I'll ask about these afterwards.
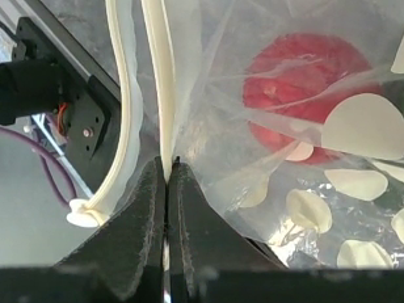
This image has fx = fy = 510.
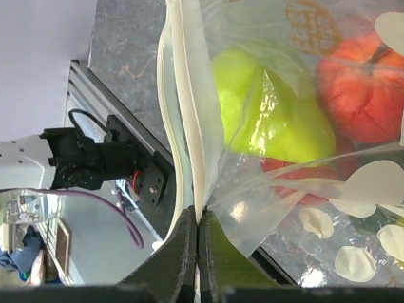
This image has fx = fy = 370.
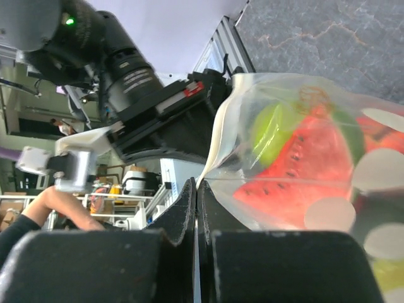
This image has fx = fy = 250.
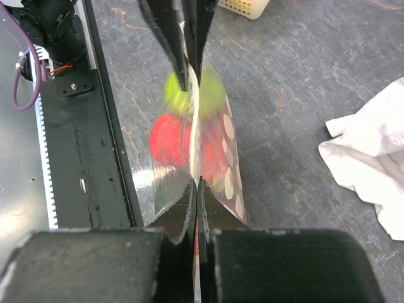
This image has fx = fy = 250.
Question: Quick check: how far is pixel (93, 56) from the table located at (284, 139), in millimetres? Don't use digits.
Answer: Four hundred eighteen millimetres

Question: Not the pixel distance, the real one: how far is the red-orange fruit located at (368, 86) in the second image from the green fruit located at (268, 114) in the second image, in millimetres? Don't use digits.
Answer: Sixty millimetres

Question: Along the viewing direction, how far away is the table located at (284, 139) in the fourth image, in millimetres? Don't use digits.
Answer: Four hundred forty-two millimetres

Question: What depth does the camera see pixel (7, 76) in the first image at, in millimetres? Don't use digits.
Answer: Five hundred six millimetres

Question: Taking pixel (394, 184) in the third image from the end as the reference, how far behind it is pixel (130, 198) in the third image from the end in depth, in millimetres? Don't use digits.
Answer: Four hundred thirty-eight millimetres

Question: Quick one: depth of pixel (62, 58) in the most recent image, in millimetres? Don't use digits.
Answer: Four hundred seventy-one millimetres

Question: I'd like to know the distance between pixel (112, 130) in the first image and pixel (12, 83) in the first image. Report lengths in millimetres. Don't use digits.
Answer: One hundred twelve millimetres

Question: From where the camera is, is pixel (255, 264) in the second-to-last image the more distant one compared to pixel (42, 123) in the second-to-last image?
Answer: No

